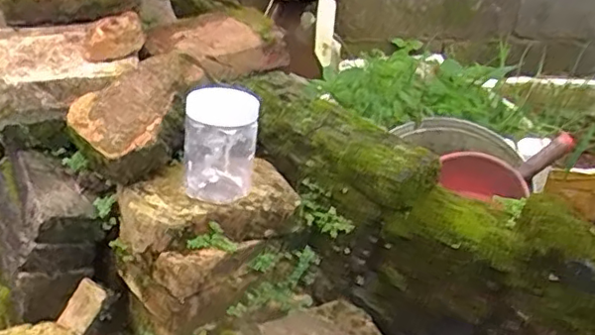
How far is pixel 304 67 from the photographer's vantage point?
1591 mm

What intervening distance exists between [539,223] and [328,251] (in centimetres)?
27.1

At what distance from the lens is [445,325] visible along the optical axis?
0.81m

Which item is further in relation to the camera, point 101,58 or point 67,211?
point 101,58

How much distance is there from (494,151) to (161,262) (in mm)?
640

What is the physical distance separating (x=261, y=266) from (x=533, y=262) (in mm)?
334

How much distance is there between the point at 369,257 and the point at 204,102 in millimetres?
303

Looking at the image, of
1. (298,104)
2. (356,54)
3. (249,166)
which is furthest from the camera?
(356,54)

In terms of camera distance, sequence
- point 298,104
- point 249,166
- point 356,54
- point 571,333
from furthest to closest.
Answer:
1. point 356,54
2. point 298,104
3. point 249,166
4. point 571,333

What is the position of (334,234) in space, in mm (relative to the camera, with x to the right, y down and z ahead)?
(50, 89, 805)

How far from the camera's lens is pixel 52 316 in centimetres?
84.4

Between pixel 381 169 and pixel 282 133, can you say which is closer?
pixel 381 169

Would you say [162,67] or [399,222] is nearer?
[399,222]

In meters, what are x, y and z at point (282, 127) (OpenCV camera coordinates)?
(-0.022, -0.058, 0.879)

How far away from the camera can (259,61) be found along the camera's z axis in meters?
1.02

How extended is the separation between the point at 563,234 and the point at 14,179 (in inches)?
28.68

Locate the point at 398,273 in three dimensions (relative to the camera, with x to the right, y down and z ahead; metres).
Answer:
(0.134, 0.140, 0.803)

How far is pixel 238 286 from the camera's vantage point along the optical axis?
77.0 centimetres

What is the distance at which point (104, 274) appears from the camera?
82.7 centimetres

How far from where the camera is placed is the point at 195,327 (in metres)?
0.73

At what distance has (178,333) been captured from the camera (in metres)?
0.73

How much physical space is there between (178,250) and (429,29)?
1.38m

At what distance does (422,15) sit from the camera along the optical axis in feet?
6.55
